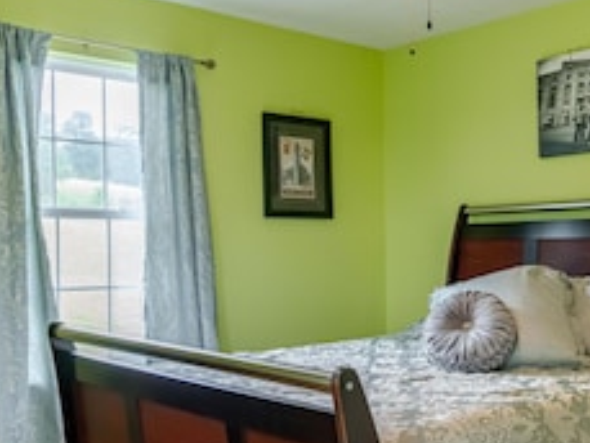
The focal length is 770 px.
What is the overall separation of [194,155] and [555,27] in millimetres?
1943

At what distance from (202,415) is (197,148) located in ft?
6.42

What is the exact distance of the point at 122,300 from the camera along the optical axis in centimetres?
388

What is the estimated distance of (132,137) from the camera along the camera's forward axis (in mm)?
3915

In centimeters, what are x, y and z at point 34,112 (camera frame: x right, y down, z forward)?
(-111, -47, 341)

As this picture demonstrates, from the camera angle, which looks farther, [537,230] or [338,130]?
[338,130]

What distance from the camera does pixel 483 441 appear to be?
1939 millimetres

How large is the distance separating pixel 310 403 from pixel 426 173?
113 inches

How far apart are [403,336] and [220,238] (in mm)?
1125

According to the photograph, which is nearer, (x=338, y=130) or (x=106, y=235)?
(x=106, y=235)

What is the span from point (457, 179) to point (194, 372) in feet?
8.05

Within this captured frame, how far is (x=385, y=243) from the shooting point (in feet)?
15.8

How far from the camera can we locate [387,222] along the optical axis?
481 centimetres

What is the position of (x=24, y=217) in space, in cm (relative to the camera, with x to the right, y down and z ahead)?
(-113, -2, 334)

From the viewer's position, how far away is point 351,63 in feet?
15.5

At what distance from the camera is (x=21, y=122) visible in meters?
3.38

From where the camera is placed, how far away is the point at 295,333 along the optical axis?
439 cm

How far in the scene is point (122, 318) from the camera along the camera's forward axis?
12.7 ft

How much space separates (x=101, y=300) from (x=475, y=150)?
2138mm

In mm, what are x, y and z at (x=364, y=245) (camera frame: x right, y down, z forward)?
(440, 152, 4734)

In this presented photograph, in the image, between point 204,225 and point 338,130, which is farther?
point 338,130
